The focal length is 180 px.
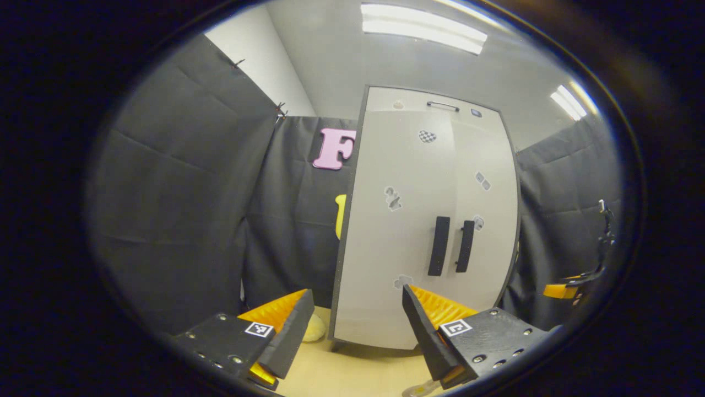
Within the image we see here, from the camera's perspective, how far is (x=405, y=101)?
1.631 ft

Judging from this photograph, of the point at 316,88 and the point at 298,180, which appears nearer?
the point at 298,180

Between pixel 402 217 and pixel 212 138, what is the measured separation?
95.3cm

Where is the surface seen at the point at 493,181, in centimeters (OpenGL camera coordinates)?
(42.1, 6.9, -40.3)

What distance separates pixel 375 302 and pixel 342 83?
2794 millimetres

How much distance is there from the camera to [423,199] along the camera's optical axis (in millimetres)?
426

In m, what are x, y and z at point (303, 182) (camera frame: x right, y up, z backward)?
(-0.299, 0.128, -1.036)

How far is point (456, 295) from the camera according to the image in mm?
366

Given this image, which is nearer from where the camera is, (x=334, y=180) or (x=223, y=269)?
(x=223, y=269)

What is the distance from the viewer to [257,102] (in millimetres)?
899

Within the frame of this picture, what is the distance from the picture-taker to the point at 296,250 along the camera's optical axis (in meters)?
0.924

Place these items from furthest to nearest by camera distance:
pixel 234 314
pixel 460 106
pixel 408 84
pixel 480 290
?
pixel 408 84 → pixel 234 314 → pixel 460 106 → pixel 480 290

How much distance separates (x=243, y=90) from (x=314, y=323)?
147.6cm

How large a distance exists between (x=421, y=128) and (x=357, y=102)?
2542 millimetres

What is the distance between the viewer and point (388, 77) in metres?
1.810

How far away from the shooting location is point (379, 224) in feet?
1.418

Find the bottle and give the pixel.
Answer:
(421,389)

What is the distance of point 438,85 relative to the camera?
68.57 inches
